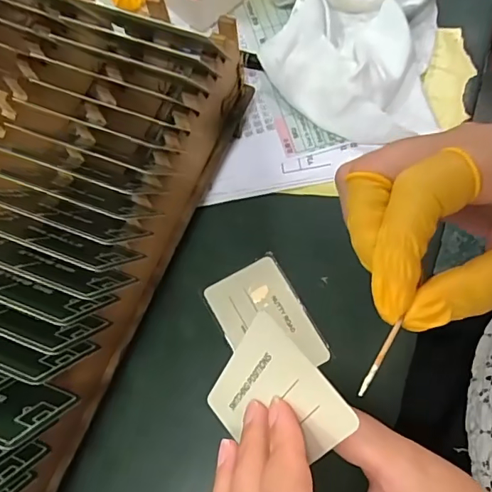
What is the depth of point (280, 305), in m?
0.32
